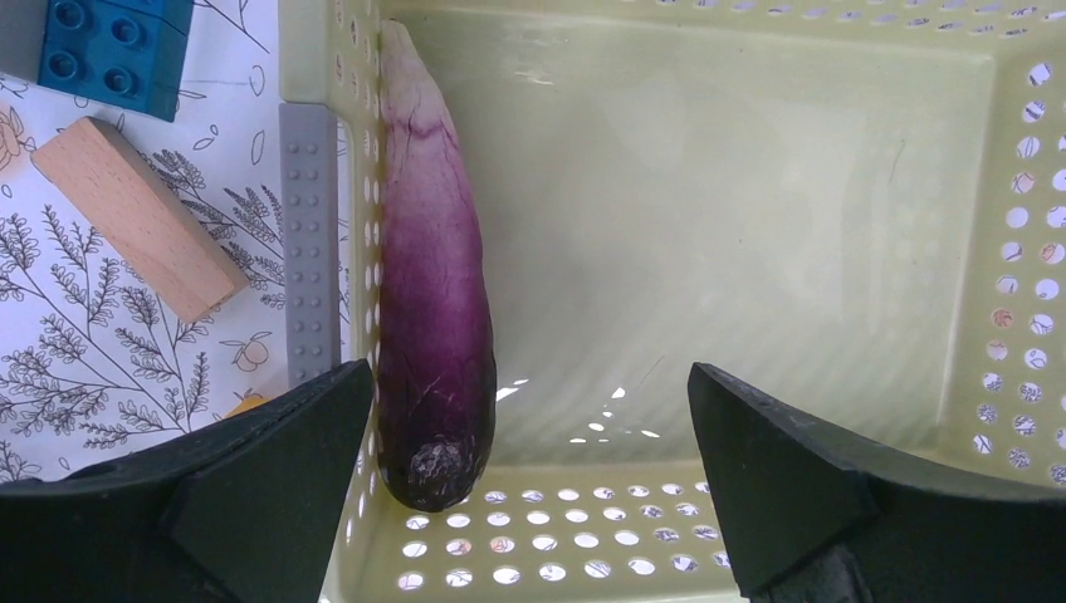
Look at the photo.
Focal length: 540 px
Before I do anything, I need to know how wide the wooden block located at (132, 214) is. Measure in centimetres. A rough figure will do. roughly 3 cm
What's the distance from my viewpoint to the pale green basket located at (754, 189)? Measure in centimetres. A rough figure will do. It's roughly 24 cm from the lens.
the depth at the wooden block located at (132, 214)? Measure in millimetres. Approximately 190 mm.
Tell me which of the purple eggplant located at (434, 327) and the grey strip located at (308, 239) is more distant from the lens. Probably the purple eggplant.
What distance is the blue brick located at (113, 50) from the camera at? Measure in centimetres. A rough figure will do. I'd say 18 cm.
